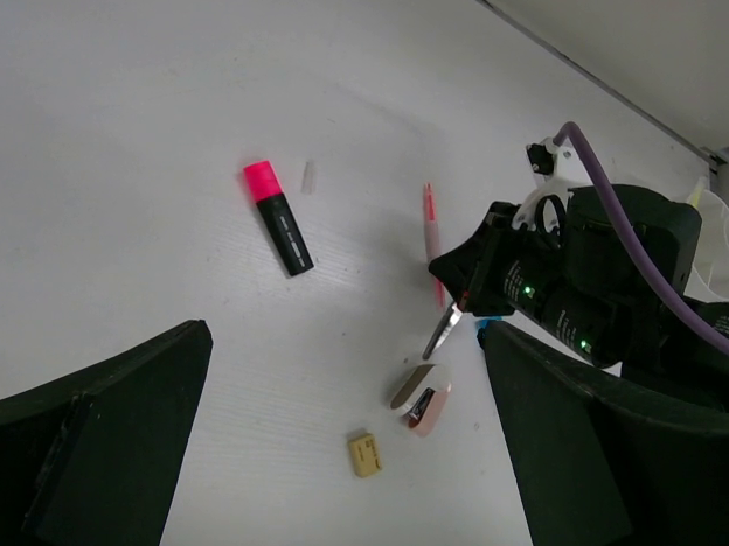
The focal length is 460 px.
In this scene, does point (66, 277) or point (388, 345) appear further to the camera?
point (388, 345)

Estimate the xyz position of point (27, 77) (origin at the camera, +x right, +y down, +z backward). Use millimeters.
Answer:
(-255, -148, -344)

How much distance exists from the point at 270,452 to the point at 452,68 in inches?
18.72

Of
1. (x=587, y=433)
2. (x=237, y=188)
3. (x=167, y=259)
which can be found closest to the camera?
(x=587, y=433)

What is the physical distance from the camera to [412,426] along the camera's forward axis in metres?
0.419

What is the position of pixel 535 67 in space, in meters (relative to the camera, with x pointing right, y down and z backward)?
(0.238, -0.286, -0.634)

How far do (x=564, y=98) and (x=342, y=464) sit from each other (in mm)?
577

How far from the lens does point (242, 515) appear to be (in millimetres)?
353

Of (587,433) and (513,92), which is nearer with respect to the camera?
(587,433)

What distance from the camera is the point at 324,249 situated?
1.413 ft

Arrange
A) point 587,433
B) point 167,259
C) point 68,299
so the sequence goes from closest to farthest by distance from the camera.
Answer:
point 587,433, point 68,299, point 167,259

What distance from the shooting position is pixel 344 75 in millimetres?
480

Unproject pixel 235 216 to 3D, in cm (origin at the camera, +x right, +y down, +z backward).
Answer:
(-11.2, -4.9, -39.8)

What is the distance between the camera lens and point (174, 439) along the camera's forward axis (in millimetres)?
121

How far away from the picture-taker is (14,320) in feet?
1.022

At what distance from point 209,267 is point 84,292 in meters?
0.092

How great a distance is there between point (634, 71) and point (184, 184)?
693 mm

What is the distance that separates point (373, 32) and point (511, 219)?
0.288 metres

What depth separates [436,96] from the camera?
1.757 ft

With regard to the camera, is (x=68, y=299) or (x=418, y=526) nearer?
(x=68, y=299)

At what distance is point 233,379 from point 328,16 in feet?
1.258

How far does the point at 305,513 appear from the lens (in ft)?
1.230

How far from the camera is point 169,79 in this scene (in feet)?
1.292
